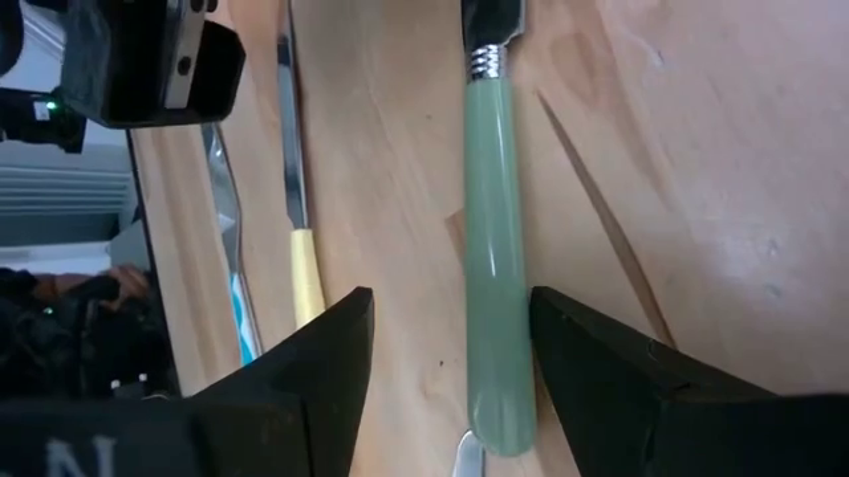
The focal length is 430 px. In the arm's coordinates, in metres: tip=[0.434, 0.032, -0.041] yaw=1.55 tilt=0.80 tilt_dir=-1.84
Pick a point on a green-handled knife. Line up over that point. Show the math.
Green-handled knife: pixel (495, 252)
Spot straight below the gripper: (467, 305)
Gap right in the image ~ 0.007 m
Gap up in the image ~ 0.014 m
Image right, in the arm's axes = (cos(yaw), sin(yaw)) = (cos(1.55), sin(1.55)) = (0.021, 1.000)
Image up, in the arm's axes = (-sin(yaw), cos(yaw)) = (-1.000, 0.021)
Move = gap right * image right + gap up * image up = 0.007 * (0.021, 1.000) + 0.014 * (-1.000, 0.021) = (-0.014, 0.007) m
New position = tip + move = (0.434, 0.032) + (-0.014, 0.007) = (0.420, 0.039) m
Length of the move = sqrt((-0.014)**2 + 0.007**2) = 0.016 m
Already lined up (within 0.02 m)? 0.016 < 0.02, so yes
